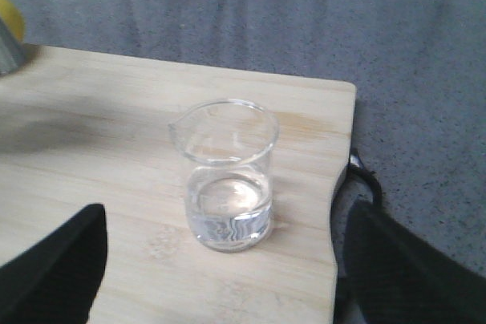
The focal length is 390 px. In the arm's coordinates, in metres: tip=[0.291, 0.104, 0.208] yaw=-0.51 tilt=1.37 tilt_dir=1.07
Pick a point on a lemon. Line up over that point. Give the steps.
Lemon: at (10, 15)
Going straight down, the gripper lands: below the picture
Error right in the picture ≈ -0.192 m
Error up in the picture ≈ 0.273 m
Picture right, in the arm's axes = (cos(yaw), sin(yaw)) = (cos(-0.51), sin(-0.51)) = (0.873, -0.488)
Picture up, in the arm's axes = (-sin(yaw), cos(yaw)) = (0.488, 0.873)
Move = error right × picture right + error up × picture up = -0.192 × (0.873, -0.488) + 0.273 × (0.488, 0.873) = (-0.034, 0.332) m
Target = tip + move = (0.291, 0.104) + (-0.034, 0.332) = (0.257, 0.436) m
Distance to move = √((-0.034)² + 0.332²) = 0.334 m
Lined up to begin with (within 0.02 m)? 0.334 ≥ 0.02, so no
